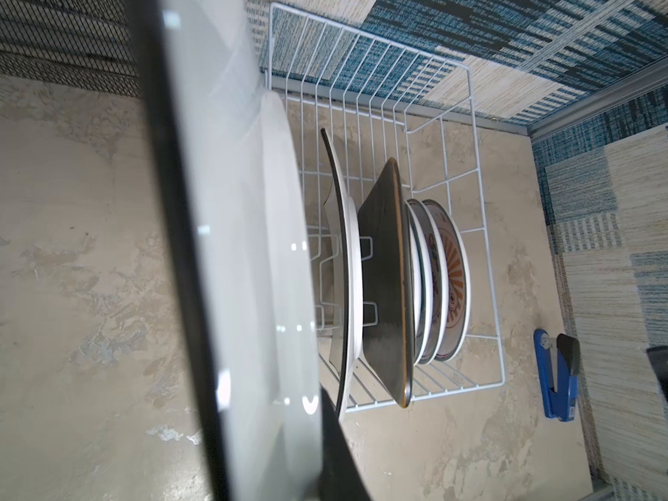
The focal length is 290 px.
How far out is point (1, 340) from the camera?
26.9 centimetres

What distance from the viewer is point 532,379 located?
638 mm

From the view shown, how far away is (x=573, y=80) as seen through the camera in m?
0.631

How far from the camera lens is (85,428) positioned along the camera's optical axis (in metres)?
0.295

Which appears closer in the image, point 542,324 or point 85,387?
point 85,387

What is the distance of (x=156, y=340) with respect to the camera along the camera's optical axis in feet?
1.106

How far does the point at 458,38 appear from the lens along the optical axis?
1.572 feet

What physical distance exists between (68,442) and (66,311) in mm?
132

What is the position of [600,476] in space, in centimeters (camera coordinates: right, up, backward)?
(54.6, -43.8, -70.9)

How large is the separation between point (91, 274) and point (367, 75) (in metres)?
0.512

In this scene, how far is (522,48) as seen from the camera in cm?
52.4

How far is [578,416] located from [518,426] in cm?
17.8

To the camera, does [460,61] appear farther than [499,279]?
No

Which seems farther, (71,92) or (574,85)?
(574,85)

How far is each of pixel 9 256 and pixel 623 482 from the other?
110.2cm

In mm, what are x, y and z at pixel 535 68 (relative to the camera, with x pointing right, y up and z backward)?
(363, 312, -578)

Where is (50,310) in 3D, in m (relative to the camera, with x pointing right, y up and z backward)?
(-0.321, -0.064, -0.292)

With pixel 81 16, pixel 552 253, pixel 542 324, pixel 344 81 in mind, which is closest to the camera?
pixel 81 16

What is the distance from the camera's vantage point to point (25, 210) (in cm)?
29.1

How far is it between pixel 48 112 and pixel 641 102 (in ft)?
3.280

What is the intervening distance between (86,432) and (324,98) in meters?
0.547

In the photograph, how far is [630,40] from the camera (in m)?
0.545

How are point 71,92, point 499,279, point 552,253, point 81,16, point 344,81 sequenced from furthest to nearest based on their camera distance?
point 552,253, point 499,279, point 344,81, point 71,92, point 81,16
